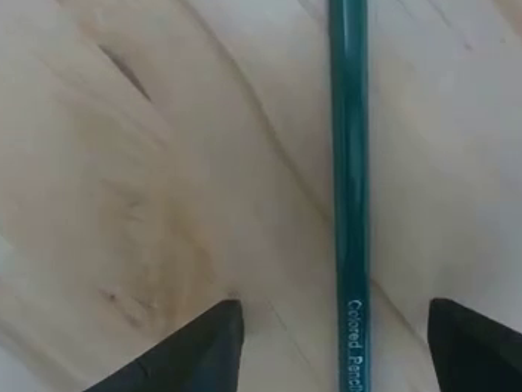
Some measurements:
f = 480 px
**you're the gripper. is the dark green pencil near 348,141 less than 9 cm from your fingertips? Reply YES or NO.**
YES.

